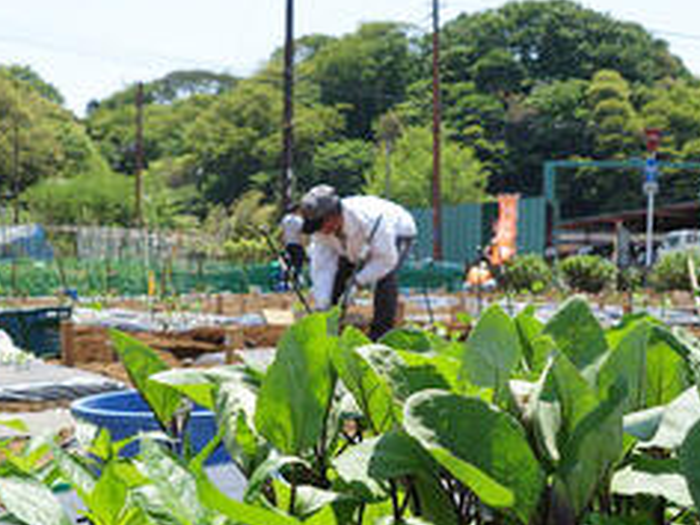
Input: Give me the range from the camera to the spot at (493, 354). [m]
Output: About 1.82 metres
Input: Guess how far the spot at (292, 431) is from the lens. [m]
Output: About 1.80 metres
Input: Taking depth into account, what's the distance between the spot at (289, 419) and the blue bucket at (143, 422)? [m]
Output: About 1.35 metres
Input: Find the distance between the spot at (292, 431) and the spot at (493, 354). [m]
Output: About 0.35 metres
